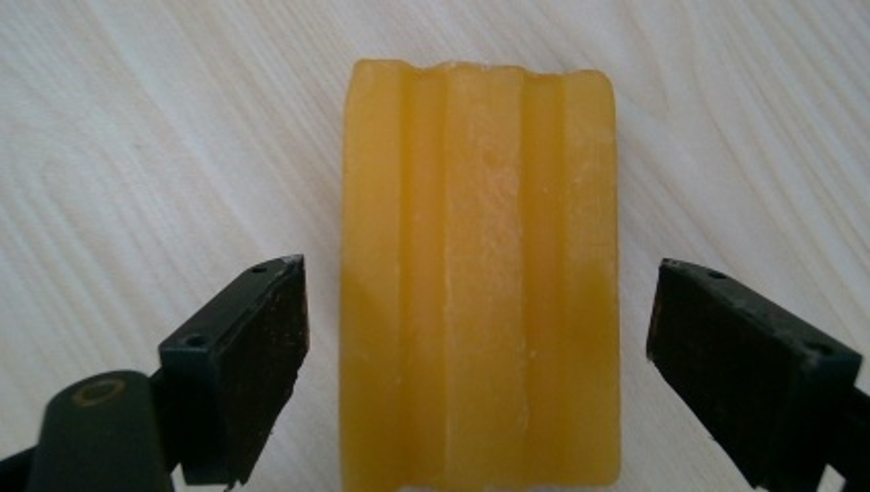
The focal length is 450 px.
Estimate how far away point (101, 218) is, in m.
0.133
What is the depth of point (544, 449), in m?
0.111
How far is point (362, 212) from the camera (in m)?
0.109
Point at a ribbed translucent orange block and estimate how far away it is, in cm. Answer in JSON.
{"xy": [481, 302], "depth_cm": 11.1}
